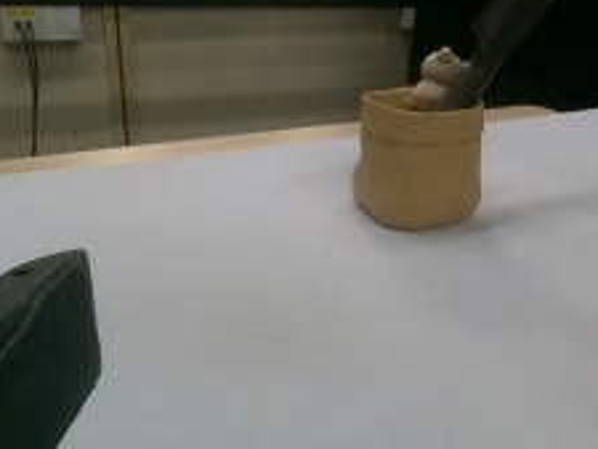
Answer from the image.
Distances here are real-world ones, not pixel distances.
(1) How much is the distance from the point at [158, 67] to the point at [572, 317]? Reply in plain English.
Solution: As the crow flies, the point at [158, 67] to the point at [572, 317] is 142.1 cm.
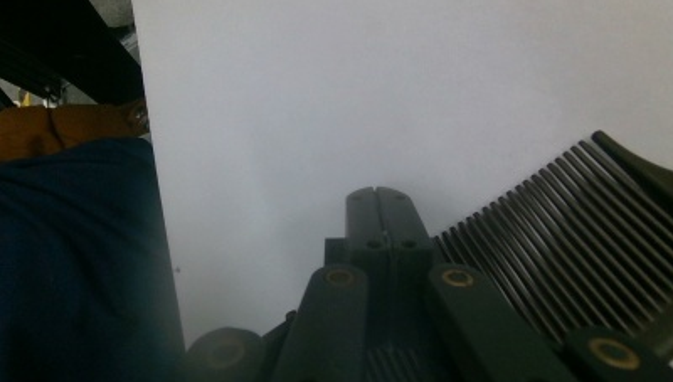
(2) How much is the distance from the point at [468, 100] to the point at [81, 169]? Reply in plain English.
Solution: As the crow flies, the point at [468, 100] to the point at [81, 169] is 25.5 cm.
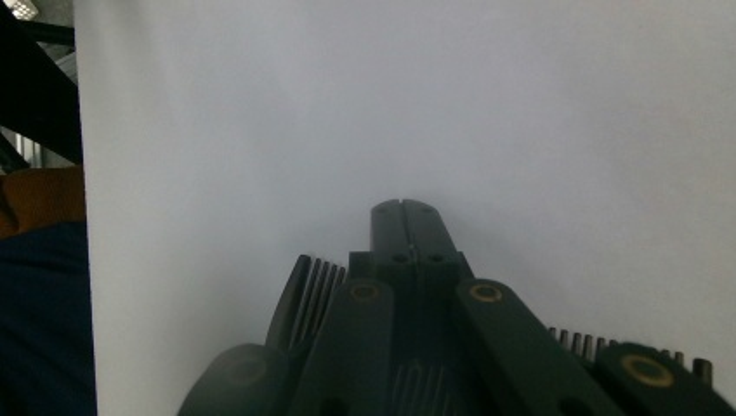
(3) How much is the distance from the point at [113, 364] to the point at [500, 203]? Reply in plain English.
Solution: As the crow flies, the point at [113, 364] to the point at [500, 203] is 13.4 cm.
